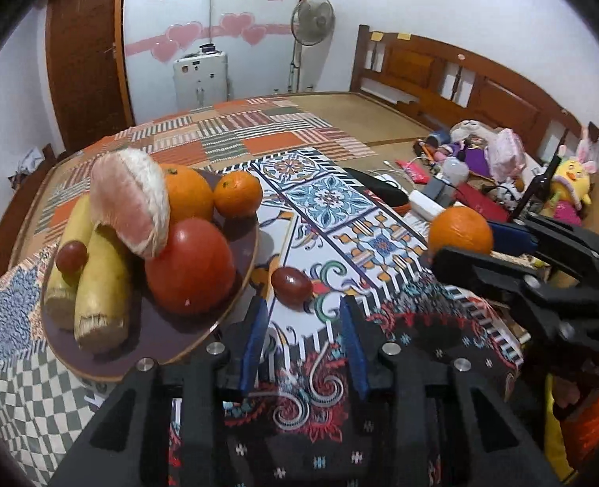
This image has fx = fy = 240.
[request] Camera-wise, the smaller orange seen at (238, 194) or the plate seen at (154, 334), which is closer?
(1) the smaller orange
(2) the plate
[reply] (2)
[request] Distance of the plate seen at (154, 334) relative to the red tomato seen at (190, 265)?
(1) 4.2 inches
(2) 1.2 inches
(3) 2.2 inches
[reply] (3)
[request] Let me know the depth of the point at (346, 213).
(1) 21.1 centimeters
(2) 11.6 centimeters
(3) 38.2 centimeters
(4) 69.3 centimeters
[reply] (1)
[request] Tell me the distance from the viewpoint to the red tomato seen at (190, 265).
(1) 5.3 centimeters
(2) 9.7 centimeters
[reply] (2)
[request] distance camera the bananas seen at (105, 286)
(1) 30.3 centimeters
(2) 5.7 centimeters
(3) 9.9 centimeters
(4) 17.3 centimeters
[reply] (3)
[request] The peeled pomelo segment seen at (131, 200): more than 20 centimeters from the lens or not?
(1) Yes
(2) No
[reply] (2)
